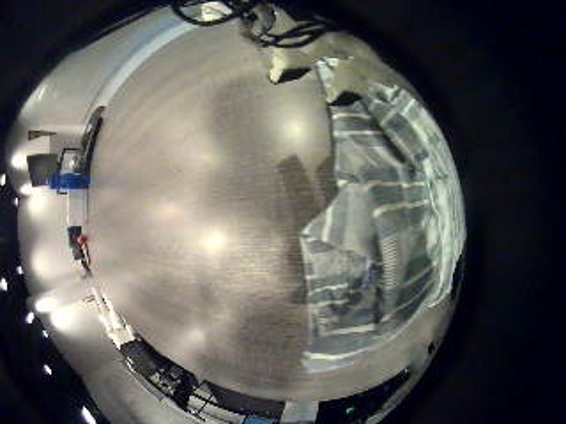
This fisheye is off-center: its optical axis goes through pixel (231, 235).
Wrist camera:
Question: How much is the distance from the point at [271, 350] to the point at [264, 234] in centimeters? Roughly is fine. Just the number.
Answer: 14

Question: Please report the distance between the lens and the point at [126, 216]. Report lengths in centimeters. Roughly is fine. Just the number.
Answer: 21

Question: Is the point at [142, 234] further back in the scene than the point at [181, 288]? (Y/N)
Answer: Y

Question: Depth reading at the point at [264, 234] in centimeters? Roughly is fine. Just the number.
Answer: 11

